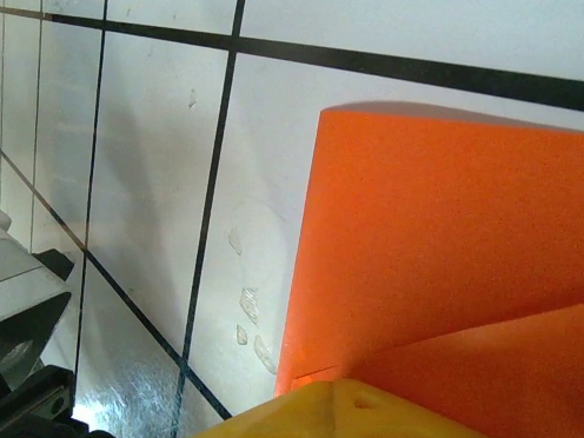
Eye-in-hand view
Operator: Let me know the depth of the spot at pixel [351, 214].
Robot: 91 millimetres
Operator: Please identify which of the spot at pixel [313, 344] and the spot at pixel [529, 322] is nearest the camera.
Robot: the spot at pixel [529, 322]
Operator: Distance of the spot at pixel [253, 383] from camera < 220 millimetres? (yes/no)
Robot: yes
